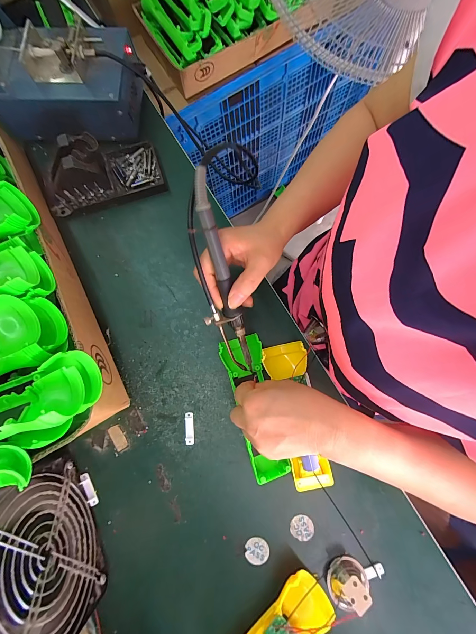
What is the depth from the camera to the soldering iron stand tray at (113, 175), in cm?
35.5
